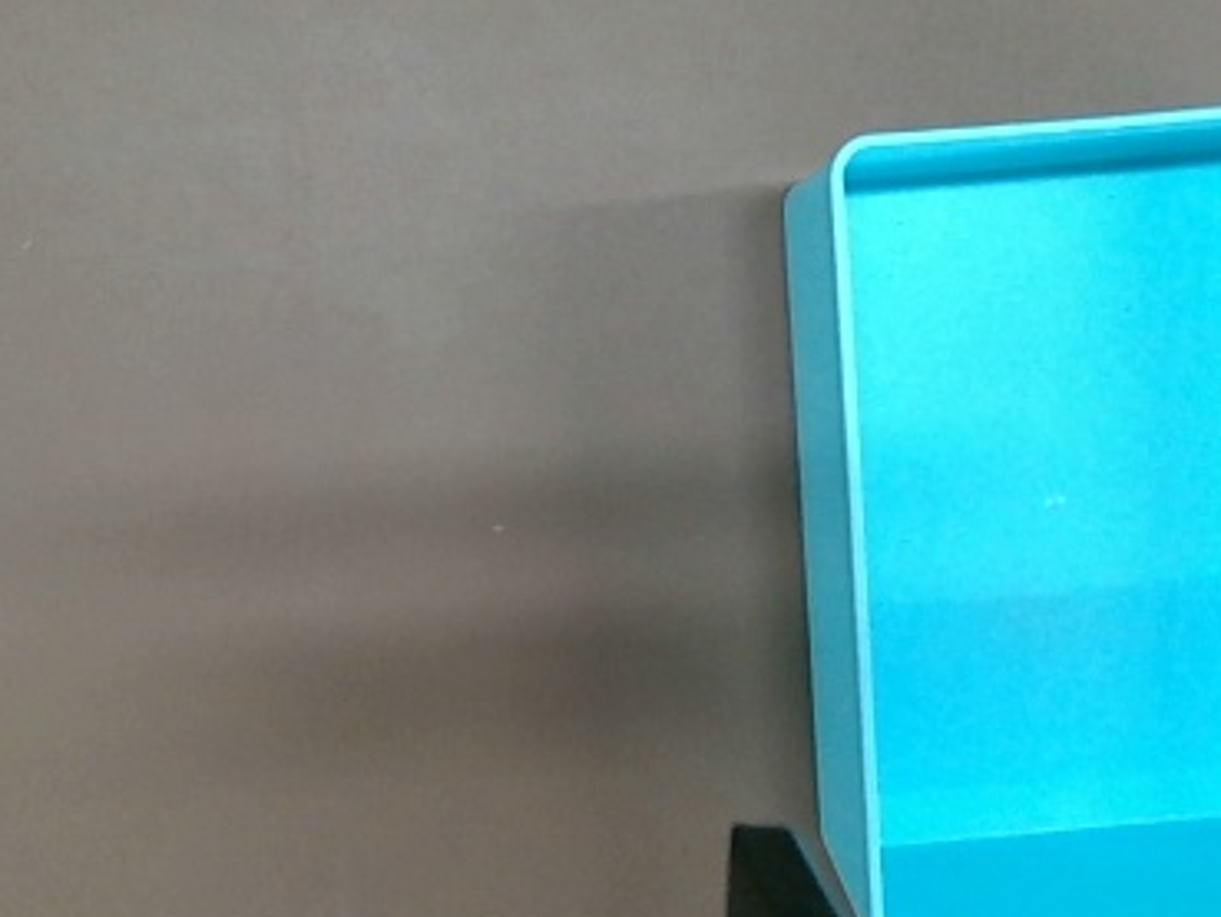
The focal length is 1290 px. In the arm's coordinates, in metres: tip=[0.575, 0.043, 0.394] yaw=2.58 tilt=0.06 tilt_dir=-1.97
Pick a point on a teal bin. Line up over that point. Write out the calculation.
Teal bin: at (828, 518)
Going straight down, the gripper lands at: (424, 475)
Offset right in the picture ≈ 0.161 m
Offset up in the picture ≈ -0.012 m
Picture right, in the arm's axes = (cos(yaw), sin(yaw)) = (cos(2.58), sin(2.58)) = (-0.846, 0.533)
Picture up, in the arm's axes = (-sin(yaw), cos(yaw)) = (-0.533, -0.846)
Move = offset right × picture right + offset up × picture up = 0.161 × (-0.846, 0.533) + (-0.012) × (-0.533, -0.846) = (-0.130, 0.096) m
Goal = tip + move = (0.575, 0.043) + (-0.130, 0.096) = (0.445, 0.139) m
Distance to move = √((-0.130)² + 0.096²) = 0.162 m
Lined up before moving (within 0.02 m)? 0.162 ≥ 0.02, so no
